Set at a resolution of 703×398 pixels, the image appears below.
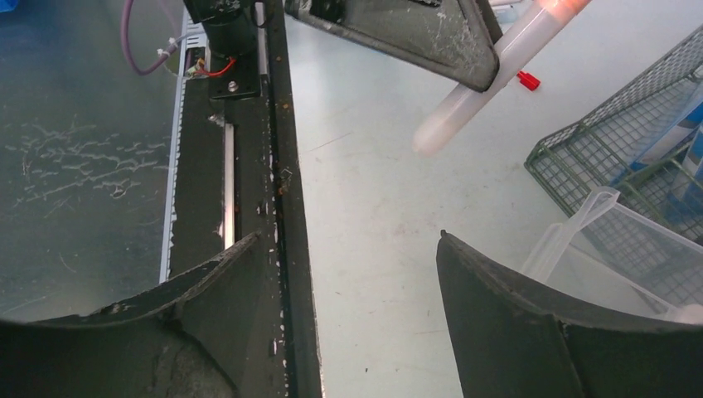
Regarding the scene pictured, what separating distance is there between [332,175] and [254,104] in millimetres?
158

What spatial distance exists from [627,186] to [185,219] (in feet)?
1.64

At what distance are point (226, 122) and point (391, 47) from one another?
15.10 inches

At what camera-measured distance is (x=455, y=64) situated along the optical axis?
141 millimetres

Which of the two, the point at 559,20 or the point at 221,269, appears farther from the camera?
the point at 559,20

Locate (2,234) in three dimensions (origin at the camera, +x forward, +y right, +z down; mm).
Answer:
(410, -408, 41)

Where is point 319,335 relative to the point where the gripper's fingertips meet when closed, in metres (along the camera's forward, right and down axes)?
(0.210, -0.034, 0.120)

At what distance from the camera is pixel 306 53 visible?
1.786 feet

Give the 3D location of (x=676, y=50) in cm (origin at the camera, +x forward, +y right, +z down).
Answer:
(36.4, 33.1, -15.3)

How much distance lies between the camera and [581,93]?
500mm

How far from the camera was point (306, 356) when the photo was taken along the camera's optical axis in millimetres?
351

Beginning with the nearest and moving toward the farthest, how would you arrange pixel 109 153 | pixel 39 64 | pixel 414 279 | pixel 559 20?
pixel 559 20 < pixel 414 279 < pixel 109 153 < pixel 39 64

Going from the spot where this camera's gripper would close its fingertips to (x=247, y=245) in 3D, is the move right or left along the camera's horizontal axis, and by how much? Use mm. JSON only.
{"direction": "left", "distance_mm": 37}

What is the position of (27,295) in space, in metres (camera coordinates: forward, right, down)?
(0.377, -0.348, 0.103)

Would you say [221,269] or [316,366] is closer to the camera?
[221,269]

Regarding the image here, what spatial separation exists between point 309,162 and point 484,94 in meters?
0.33

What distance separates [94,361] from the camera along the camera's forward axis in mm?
51

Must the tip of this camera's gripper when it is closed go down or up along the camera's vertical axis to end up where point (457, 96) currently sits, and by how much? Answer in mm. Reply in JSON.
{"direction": "up", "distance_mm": 60}

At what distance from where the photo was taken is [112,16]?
1.916 feet

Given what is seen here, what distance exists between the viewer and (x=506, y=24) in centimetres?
56.5

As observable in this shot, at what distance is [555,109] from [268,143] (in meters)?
0.39

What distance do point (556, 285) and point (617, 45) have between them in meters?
0.41

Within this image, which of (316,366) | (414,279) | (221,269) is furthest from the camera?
(414,279)

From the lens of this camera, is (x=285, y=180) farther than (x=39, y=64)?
No

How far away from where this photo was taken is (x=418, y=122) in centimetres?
48.0

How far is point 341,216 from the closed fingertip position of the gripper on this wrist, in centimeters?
27.0

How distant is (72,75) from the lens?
20.60 inches
